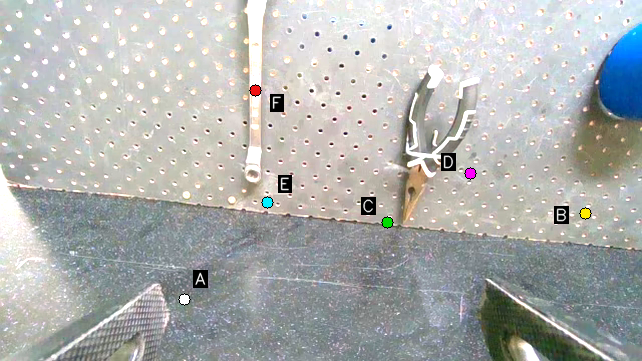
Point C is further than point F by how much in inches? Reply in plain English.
In this image, point C is behind point F by roughly 2.8 inches.
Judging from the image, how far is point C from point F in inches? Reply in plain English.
Point C and point F sit about 8.2 inches from each other.
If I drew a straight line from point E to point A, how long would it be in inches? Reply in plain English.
Going straight from point E to point A covers 5.6 inches.
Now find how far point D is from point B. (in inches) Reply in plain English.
The real-world distance between point B and point D is approximately 5.7 inches.
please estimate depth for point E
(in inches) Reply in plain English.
The scene depth at point E is 14.8 inches.
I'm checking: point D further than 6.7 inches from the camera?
Yes.
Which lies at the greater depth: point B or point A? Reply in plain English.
Depth comparison of point B and point A: the farther is point B.
